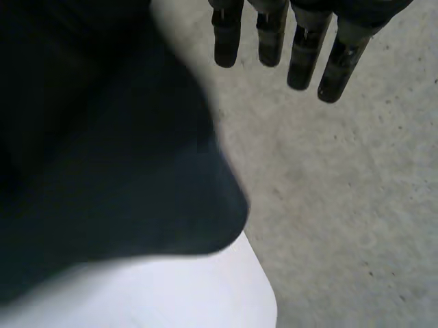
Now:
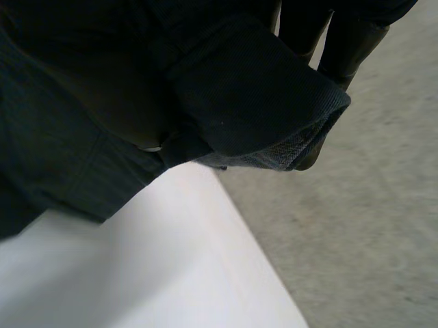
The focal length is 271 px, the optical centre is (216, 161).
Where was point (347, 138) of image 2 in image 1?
[343, 113]
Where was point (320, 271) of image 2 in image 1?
[294, 243]
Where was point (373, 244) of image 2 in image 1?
[349, 222]
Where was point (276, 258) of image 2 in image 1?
[252, 227]
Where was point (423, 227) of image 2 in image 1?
[400, 210]
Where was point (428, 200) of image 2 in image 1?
[409, 185]
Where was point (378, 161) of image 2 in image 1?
[370, 141]
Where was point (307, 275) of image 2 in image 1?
[280, 245]
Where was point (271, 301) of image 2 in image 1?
[244, 271]
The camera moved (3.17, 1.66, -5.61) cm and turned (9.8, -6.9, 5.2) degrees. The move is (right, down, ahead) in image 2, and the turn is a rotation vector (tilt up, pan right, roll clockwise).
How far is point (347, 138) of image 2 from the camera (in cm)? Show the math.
Same point in image 1: (343, 113)
Lens distortion: small
Without the rotation = (343, 113) rotated by (-9.8, 6.9, -5.2) degrees = (379, 145)
Parallax in x = 379 − 347 = 32 px
Pixels from centre = 379 − 216 = 163 px
Depth = (focal length × move right − pixels from centre × move ahead) ÷ parallax = (271 × 3.17 − 163 × (-5.61)) ÷ 32 = (859.07 − (-914.43)) ÷ 32 = 1773.5 ÷ 32 = 55.4 cm
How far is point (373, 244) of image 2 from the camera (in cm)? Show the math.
Same point in image 1: (349, 222)
Lens distortion: small
Without the rotation = (349, 222) rotated by (-9.8, 6.9, -5.2) degrees = (409, 264)
Parallax in x = 409 − 373 = 36 px
Pixels from centre = 409 − 216 = 193 px
Depth = (focal length × move right − pixels from centre × move ahead) ÷ parallax = (271 × 3.17 − 193 × (-5.61)) ÷ 36 = (859.07 − (-1082.73)) ÷ 36 = 1941.8 ÷ 36 = 53.9 cm
